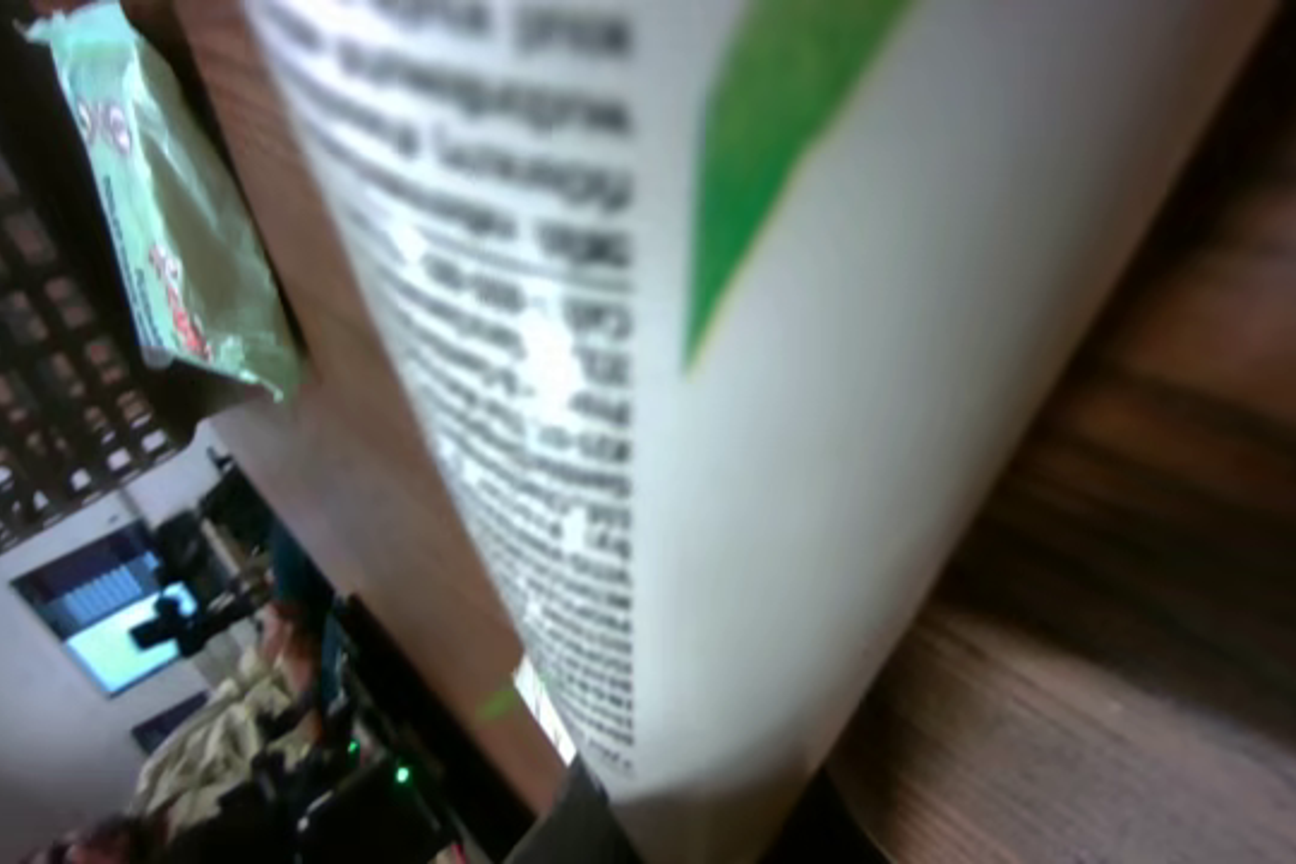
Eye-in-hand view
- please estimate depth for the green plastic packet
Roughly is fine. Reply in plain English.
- From the lens, the green plastic packet is about 244 mm away.
